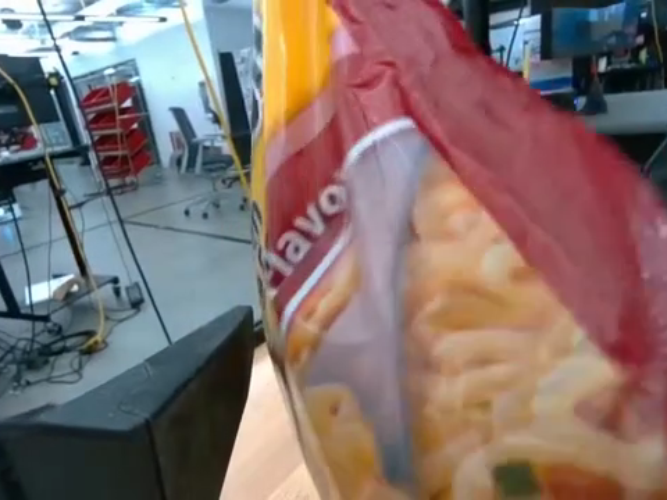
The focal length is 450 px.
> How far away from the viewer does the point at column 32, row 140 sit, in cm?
approx. 232.3 cm
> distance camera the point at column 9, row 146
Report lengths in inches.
approx. 88.8 in
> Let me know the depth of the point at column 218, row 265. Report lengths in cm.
approx. 333.4 cm
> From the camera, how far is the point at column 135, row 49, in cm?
approx. 470.7 cm
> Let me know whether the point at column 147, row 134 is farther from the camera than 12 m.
no
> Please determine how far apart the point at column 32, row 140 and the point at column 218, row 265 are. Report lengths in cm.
approx. 141.7 cm
